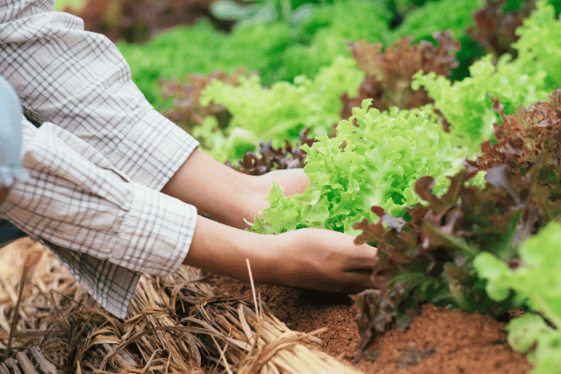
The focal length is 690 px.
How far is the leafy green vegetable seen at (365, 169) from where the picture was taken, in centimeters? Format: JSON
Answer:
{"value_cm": 85.7}
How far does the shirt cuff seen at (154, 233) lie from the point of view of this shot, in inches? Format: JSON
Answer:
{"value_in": 31.1}
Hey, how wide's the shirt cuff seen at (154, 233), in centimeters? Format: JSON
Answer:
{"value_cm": 9.4}
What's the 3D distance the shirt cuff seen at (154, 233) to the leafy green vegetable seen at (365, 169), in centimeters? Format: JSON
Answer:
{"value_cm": 26.7}
